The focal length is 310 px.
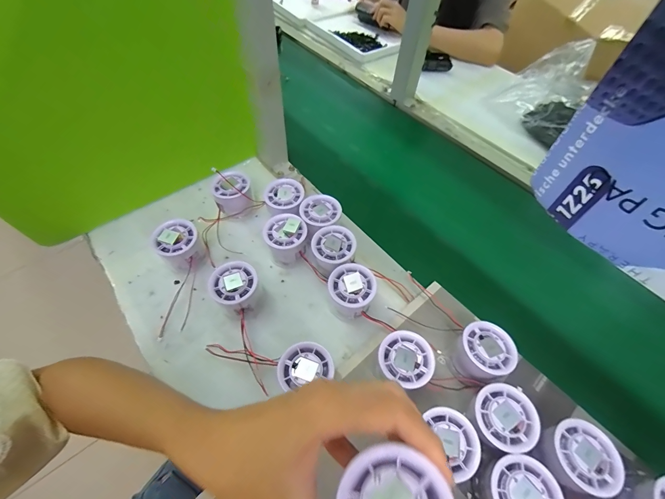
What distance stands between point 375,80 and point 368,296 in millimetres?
620

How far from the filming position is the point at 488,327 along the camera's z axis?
352mm

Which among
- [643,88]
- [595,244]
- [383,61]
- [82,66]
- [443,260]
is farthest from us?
[383,61]

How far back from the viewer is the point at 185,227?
42.1cm

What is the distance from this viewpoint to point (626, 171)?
17.0 cm

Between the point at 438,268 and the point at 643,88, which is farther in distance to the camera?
the point at 438,268

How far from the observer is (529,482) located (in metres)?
0.270

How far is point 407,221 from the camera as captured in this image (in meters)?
0.596

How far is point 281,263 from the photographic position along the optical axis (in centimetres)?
44.9

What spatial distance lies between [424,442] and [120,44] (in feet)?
1.816

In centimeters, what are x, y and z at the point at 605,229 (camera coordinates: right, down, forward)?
(16.7, -1.2, 19.0)

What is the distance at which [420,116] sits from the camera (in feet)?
2.267

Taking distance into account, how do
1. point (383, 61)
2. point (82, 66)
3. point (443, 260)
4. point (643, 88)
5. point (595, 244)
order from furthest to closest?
point (383, 61) > point (443, 260) > point (82, 66) > point (595, 244) > point (643, 88)

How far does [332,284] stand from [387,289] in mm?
88

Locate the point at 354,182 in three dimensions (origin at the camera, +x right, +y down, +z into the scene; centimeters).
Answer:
(3.8, -11.7, 54.4)

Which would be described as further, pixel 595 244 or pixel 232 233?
pixel 232 233

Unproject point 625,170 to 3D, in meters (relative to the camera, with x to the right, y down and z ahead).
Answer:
(0.160, -0.043, 0.171)

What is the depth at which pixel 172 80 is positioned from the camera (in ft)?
1.833

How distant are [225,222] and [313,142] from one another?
0.715 feet

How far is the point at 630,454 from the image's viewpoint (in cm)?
33.8

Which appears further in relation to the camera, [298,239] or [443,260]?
[443,260]

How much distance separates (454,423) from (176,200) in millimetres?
497

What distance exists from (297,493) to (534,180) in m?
0.245
